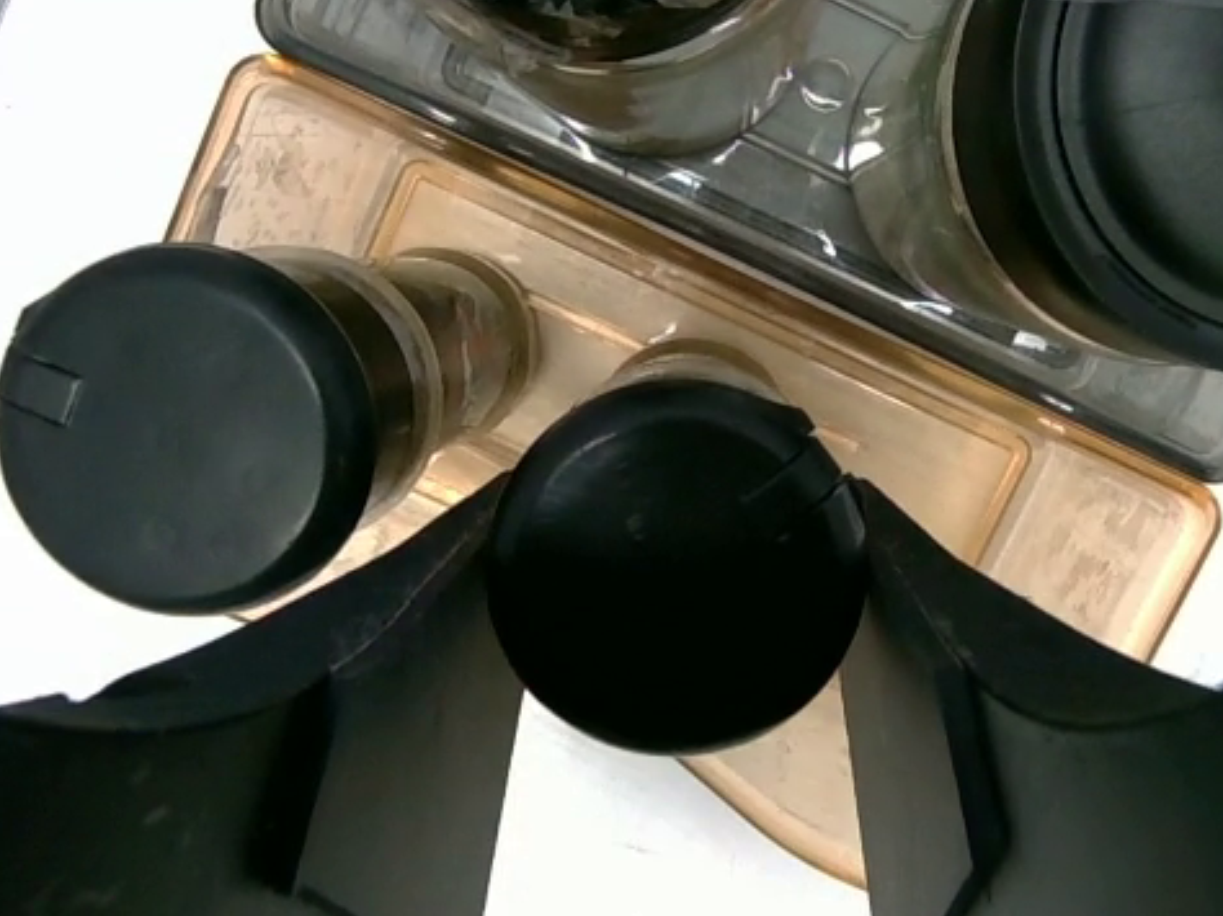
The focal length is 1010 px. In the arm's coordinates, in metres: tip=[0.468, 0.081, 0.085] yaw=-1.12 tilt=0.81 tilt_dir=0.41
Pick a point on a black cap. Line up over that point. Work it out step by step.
Black cap: pixel (181, 401)
Where the gripper would land: (687, 495)
Offset right in the picture: about -0.053 m
Offset up in the picture: about 0.018 m
Picture right, in the arm's axes = (cos(yaw), sin(yaw)) = (cos(-1.12), sin(-1.12)) = (0.436, -0.900)
Picture up, in the arm's axes = (-sin(yaw), cos(yaw)) = (0.900, 0.436)
Move = offset right * picture right + offset up * picture up = -0.053 * (0.436, -0.900) + 0.018 * (0.900, 0.436) = (-0.007, 0.056) m
Goal = tip + move = (0.468, 0.081) + (-0.007, 0.056) = (0.461, 0.137) m
Length of the move = sqrt((-0.007)^2 + 0.056^2) = 0.056 m
Lined up to begin with (within 0.02 m)? 0.056 >= 0.02, so no
